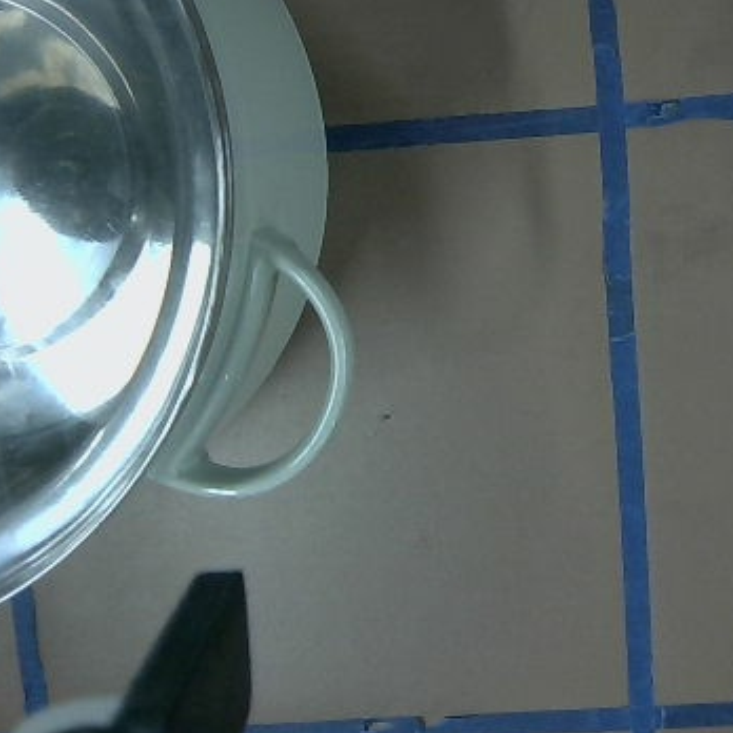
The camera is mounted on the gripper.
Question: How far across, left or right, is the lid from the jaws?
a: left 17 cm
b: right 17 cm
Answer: a: left 17 cm

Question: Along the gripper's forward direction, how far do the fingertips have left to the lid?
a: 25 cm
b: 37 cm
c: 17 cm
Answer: c: 17 cm

